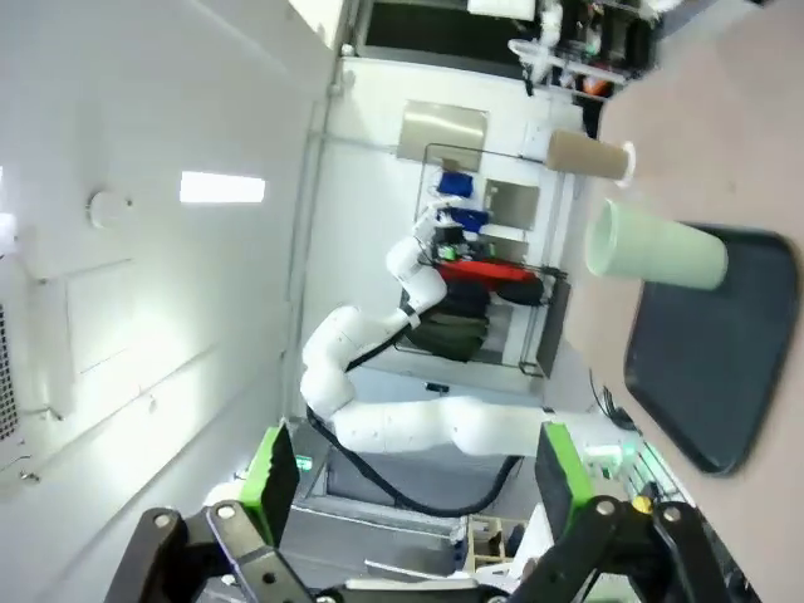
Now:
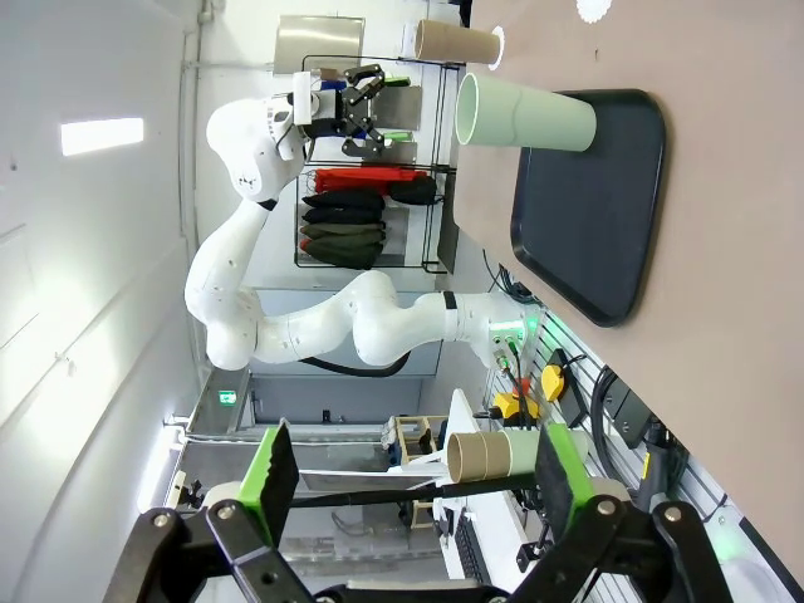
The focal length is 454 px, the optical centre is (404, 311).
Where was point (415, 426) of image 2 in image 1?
[486, 525]
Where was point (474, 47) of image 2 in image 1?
[604, 162]
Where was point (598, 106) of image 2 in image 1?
[730, 243]
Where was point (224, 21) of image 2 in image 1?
[352, 97]
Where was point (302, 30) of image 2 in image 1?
[427, 117]
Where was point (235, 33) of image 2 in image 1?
[362, 110]
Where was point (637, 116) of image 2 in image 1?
[770, 259]
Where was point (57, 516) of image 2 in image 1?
[104, 538]
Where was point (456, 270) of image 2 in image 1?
[553, 376]
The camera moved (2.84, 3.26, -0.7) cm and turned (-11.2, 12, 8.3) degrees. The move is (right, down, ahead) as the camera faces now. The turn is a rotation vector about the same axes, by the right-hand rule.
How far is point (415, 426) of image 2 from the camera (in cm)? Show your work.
Same point in image 1: (486, 525)
Lens distortion: too large to triangulate
Depth by eye: about 345.1 cm
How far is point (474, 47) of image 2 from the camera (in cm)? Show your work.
Same point in image 1: (604, 162)
Lens distortion: too large to triangulate
Depth by eye: about 77.1 cm
